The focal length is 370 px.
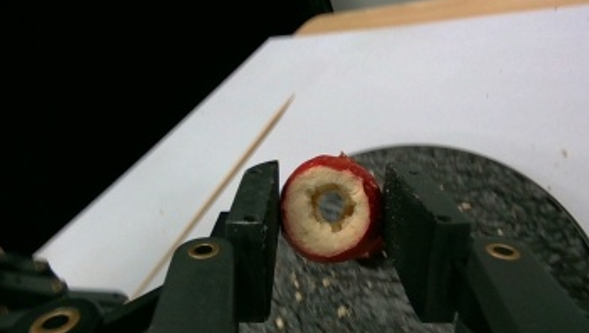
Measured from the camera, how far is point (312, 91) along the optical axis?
1.380 feet

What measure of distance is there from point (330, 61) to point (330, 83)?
0.181 feet

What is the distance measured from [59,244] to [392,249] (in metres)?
0.497

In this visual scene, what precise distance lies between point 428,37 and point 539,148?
199mm

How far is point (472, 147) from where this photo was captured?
245mm

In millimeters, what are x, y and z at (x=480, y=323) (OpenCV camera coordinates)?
(33, 28, 64)

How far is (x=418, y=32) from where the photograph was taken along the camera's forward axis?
0.393 m

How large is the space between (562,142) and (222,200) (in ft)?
0.882

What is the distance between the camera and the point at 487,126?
251 mm

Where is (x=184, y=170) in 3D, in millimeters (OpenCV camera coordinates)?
(-131, 5, 438)

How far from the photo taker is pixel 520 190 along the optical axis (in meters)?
0.182

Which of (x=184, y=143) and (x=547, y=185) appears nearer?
(x=547, y=185)

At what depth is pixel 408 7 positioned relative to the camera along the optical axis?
494 millimetres

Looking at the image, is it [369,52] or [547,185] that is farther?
[369,52]

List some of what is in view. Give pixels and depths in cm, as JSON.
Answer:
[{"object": "plate", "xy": [517, 214], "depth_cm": 17.7}]

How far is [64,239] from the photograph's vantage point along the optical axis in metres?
0.466

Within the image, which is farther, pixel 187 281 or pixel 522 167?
pixel 522 167

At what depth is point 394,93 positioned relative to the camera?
33.4 centimetres
